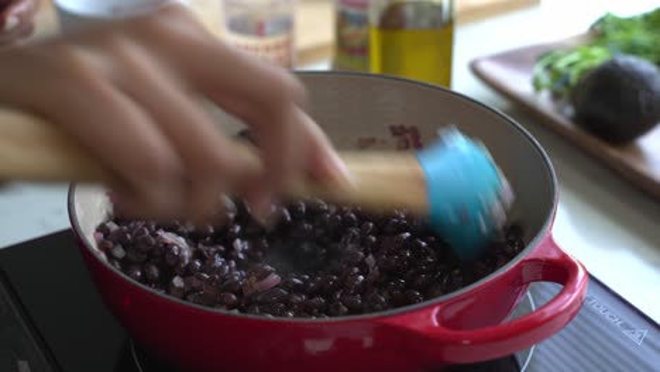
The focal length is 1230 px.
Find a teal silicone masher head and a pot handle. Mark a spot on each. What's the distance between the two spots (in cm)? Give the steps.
Teal silicone masher head: pixel (464, 192), depth ≈ 65.4 cm
Pot handle: pixel (515, 329), depth ≈ 56.2 cm
Difference in the image plane ≈ 6.4 cm
Depth difference = 65.4 - 56.2 = 9.2 cm
Straight-line distance = sqrt(difference in the image plane^2 + depth difference^2) = sqrt(6.4^2 + 9.2^2) = 11.2 cm
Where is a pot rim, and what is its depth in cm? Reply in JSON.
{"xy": [358, 316], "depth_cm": 56.5}
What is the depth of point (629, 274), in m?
0.753
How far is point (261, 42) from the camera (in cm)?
96.1
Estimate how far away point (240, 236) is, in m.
0.732
